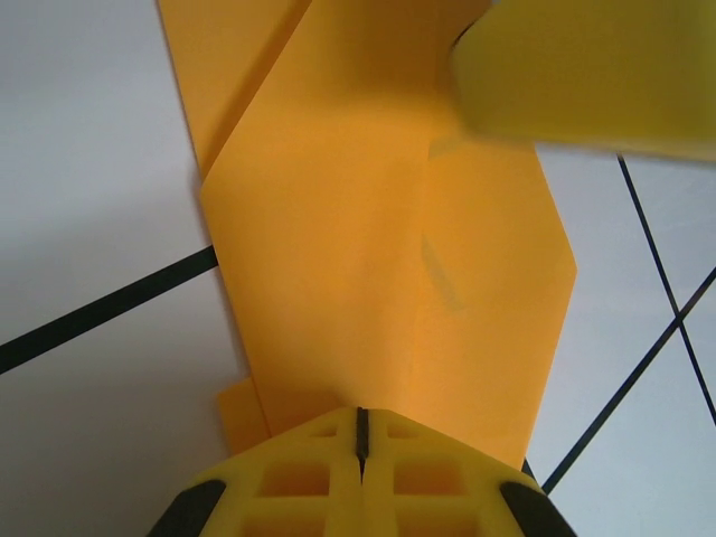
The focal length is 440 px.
### How far back from the lens is the creased paper at column 380, row 224? Write numbers in words.
Ten centimetres.

### What's the distance to point column 328, row 360 from the camera position? Write numbers in words.
Nine centimetres.

### For this image, is the camera closer to point column 280, row 195 or not, when compared with point column 65, row 511?
No.

### the camera and point column 101, row 57 more than 6 centimetres apart?
Yes.

### If you stretched a string from point column 254, row 411 straight to point column 280, row 195, how long would it be? Write numbers in words.
Four centimetres.

### Could you figure out which of point column 631, row 327 and point column 254, row 411 is farther away?
Point column 631, row 327.

### what is distance of point column 138, row 105 to the camera
Write numbers in words.
Eight centimetres.

### How distant is the creased paper at column 380, row 224 from point column 101, row 57? Write numbers in words.
Six centimetres.

